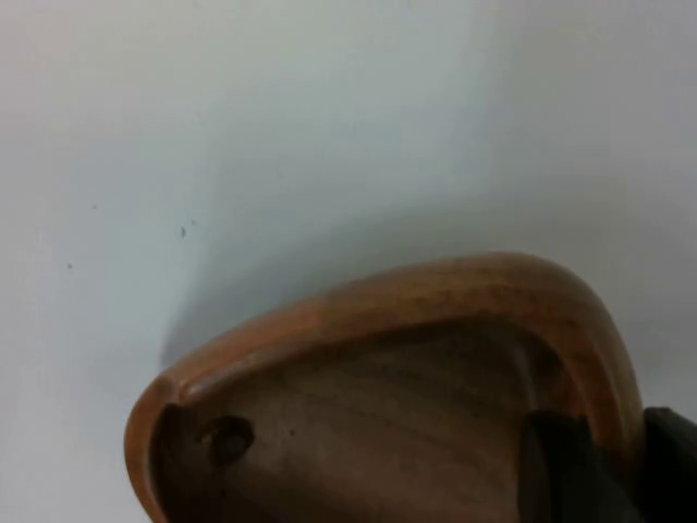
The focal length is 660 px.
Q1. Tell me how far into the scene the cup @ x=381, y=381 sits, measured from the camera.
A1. 134 mm or so.

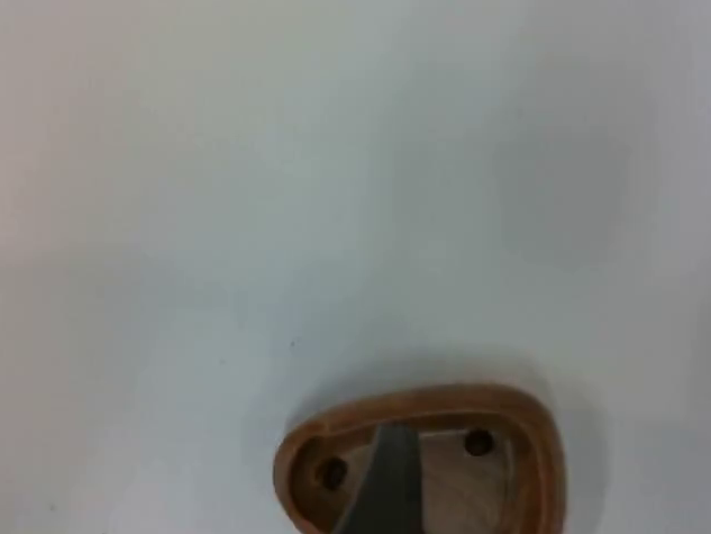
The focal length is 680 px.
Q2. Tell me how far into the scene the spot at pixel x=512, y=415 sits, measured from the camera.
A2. 212 mm or so.

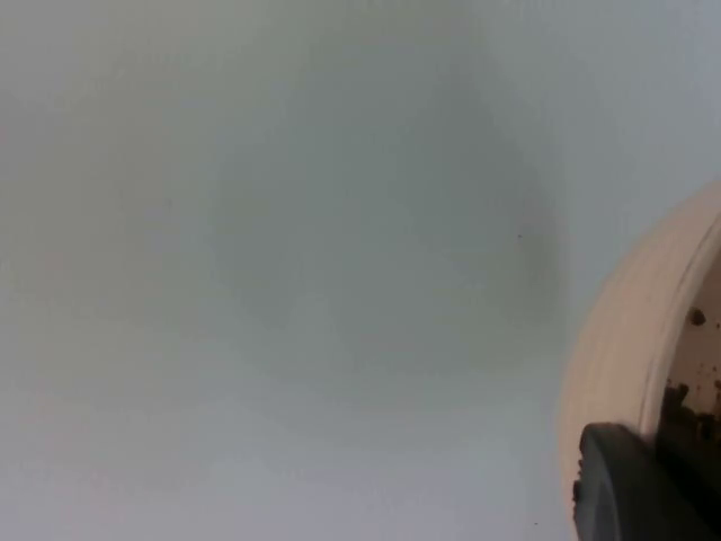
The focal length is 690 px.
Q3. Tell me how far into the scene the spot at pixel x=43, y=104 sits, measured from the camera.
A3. 248 mm or so.

